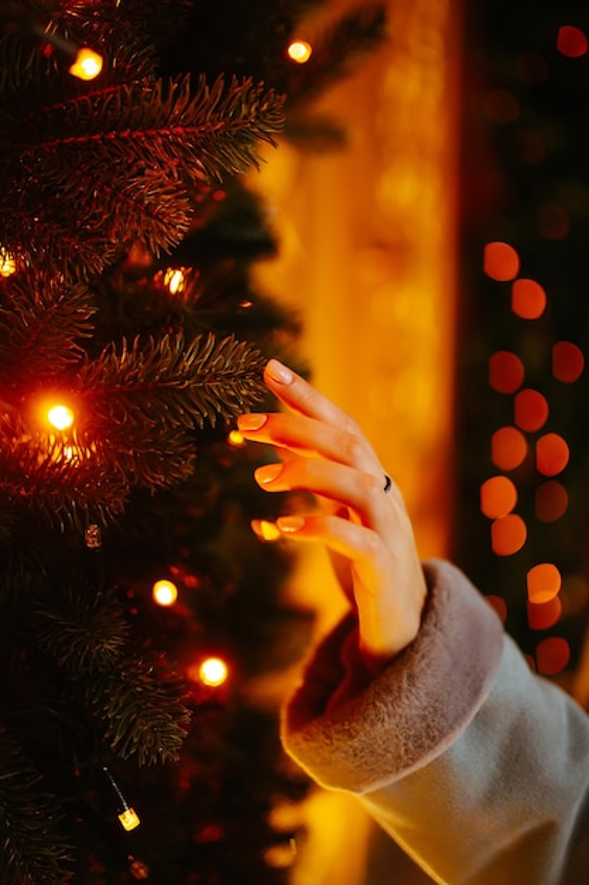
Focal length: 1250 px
Who's farther from the camera here, the spot at pixel (103, 388) or the fur cuff at (399, 692)?
Answer: The fur cuff at (399, 692).
What's the camera depth reading for the string light at (123, 805)?
Answer: 59.0 centimetres.
what is distance of the spot at pixel (157, 738) to the camera
Answer: 56.2 centimetres.
Say the depth of the spot at pixel (23, 625).
Answer: 60.8 centimetres.
